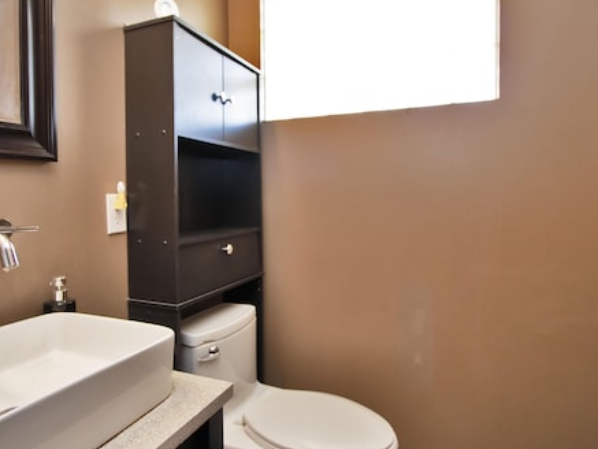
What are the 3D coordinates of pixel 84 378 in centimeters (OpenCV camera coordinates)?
(-32, 23, 57)

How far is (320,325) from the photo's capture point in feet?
5.61

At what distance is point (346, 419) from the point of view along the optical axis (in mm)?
1367

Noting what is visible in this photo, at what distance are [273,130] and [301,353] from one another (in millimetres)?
978

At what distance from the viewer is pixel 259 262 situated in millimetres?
1711

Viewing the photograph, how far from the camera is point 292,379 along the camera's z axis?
5.80 feet

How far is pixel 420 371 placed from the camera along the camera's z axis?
1598 mm

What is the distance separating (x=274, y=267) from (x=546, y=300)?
3.29 feet

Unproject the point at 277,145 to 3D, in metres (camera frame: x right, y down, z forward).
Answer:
(-0.10, -0.35, 1.71)

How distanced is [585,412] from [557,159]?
857mm

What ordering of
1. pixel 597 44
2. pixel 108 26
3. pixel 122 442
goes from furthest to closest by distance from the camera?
1. pixel 597 44
2. pixel 108 26
3. pixel 122 442

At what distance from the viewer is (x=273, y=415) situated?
4.51 feet

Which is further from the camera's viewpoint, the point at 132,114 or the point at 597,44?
the point at 597,44

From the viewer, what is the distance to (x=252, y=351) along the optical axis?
152 cm

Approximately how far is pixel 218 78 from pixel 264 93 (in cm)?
43

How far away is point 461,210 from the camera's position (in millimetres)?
1511

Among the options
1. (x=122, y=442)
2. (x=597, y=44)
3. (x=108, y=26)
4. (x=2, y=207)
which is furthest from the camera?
(x=597, y=44)

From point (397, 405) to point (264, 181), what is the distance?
1.06 meters

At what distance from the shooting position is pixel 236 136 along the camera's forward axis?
150 centimetres

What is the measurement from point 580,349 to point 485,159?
71 centimetres

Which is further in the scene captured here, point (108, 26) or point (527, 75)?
point (527, 75)

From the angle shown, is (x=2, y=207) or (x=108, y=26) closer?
(x=2, y=207)

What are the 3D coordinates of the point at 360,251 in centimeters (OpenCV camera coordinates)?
(24, 10, 163)
